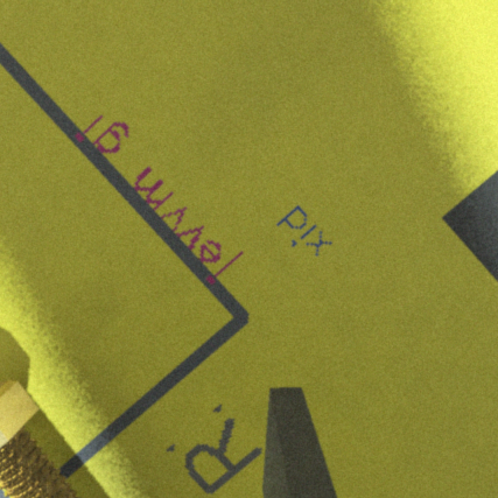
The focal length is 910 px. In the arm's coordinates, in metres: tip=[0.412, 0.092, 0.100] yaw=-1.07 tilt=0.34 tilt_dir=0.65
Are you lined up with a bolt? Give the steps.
Bolt: pixel (25, 471)
Where the gripper would land: (115, 366)
Offset right in the image ~ -0.016 m
Offset up in the image ~ -0.017 m
Image right, in the arm's axes = (cos(yaw), sin(yaw)) = (cos(-1.07), sin(-1.07)) = (0.480, -0.877)
Image up, in the arm's axes = (-sin(yaw), cos(yaw)) = (0.877, 0.480)
Move = offset right * image right + offset up * image up = -0.016 * (0.480, -0.877) + (-0.017) * (0.877, 0.480) = (-0.023, 0.006) m
Target = tip + move = (0.412, 0.092) + (-0.023, 0.006) = (0.389, 0.098) m
Length of the move = sqrt((-0.023)**2 + 0.006**2) = 0.024 m
Lined up (within 0.02 m)? 0.024 >= 0.02, so no
